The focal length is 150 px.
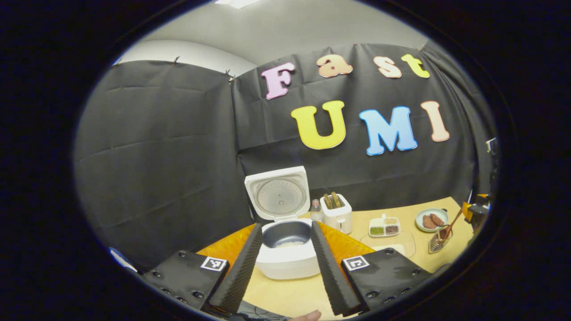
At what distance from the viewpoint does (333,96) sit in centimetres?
83.0

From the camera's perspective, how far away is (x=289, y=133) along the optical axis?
3.286 ft

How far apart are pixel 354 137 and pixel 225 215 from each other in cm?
110.2

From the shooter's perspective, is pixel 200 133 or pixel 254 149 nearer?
pixel 200 133

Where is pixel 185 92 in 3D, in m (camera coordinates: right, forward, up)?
(-0.765, 0.753, 0.610)

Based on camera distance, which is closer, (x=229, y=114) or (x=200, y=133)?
(x=200, y=133)

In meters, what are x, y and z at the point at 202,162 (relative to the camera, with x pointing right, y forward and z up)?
(-0.588, 0.876, 0.010)

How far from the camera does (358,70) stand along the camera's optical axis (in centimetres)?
69.5

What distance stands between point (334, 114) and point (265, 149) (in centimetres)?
59.0

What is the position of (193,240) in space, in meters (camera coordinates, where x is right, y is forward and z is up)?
(-0.604, 0.653, -0.571)

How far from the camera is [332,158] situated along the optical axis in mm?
908

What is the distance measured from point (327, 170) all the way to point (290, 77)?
0.874 meters

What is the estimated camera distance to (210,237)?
2.538ft

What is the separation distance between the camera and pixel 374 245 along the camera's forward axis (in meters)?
0.431

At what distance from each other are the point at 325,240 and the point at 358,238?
634mm

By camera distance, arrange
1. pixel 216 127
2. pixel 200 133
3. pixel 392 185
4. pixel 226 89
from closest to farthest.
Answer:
pixel 392 185 < pixel 200 133 < pixel 216 127 < pixel 226 89

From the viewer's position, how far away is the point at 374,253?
62 mm

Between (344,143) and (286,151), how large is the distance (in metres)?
0.412

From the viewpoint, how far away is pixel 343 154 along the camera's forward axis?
34.38 inches

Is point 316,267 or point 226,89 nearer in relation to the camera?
point 316,267

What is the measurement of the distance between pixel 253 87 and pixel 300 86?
47.1 centimetres

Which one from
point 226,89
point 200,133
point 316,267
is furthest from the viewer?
point 226,89

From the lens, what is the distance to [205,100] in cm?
93.7
